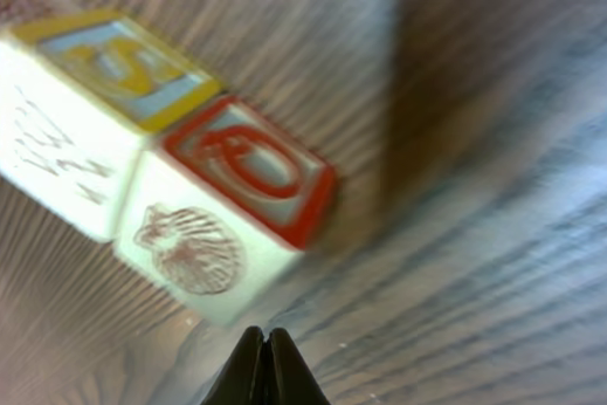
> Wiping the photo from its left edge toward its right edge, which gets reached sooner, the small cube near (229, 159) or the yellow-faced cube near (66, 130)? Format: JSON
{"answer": "the yellow-faced cube"}
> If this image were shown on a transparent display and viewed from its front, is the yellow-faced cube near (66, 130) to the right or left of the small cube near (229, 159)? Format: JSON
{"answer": "left"}
